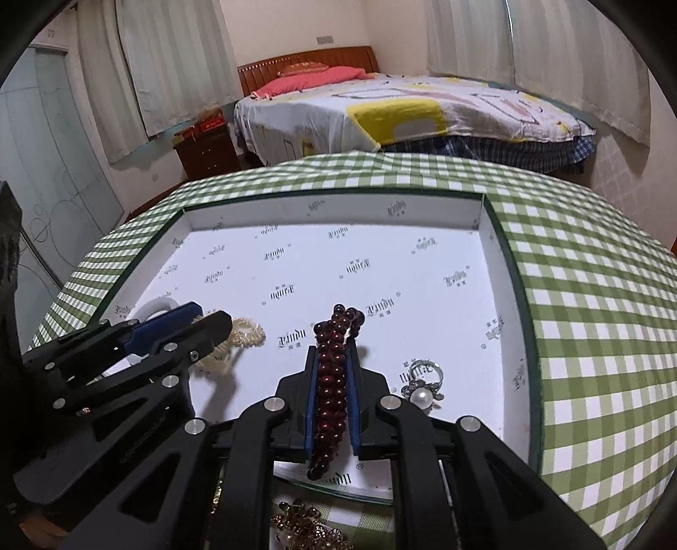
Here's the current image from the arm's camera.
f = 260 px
is the spot at pixel [369, 110] nearer to camera compared to the spot at pixel [186, 251]
(Y/N) N
Roughly how much farther back than the spot at pixel [492, 340] is the spot at pixel [158, 156]? Roughly 162.8 cm
Which one is closer up, the spot at pixel [215, 144] or the spot at pixel [319, 356]? The spot at pixel [319, 356]
